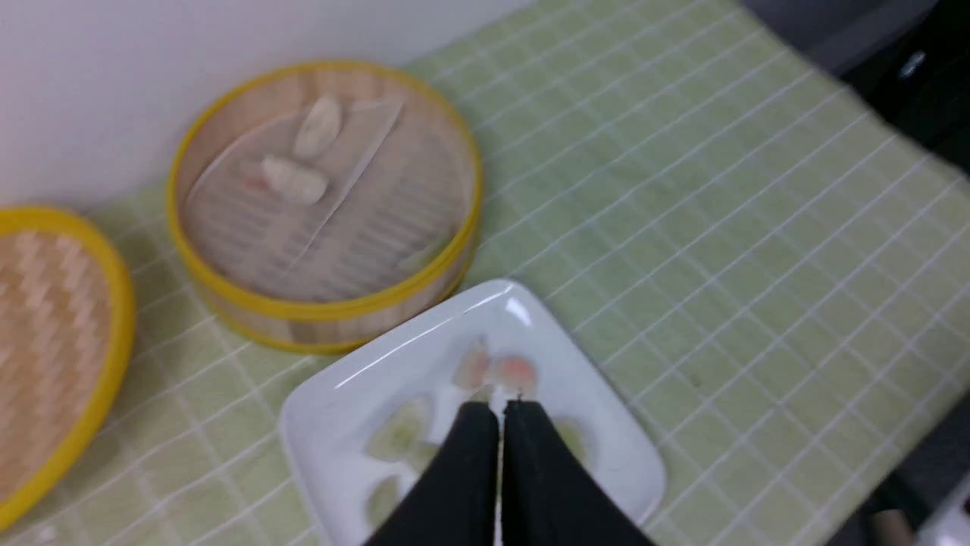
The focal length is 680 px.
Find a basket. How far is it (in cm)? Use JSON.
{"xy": [333, 307], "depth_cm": 51.5}
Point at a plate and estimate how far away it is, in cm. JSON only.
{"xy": [355, 378], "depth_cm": 54.9}
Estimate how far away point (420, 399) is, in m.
0.543
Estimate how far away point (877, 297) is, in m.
0.654
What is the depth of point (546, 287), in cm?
62.5
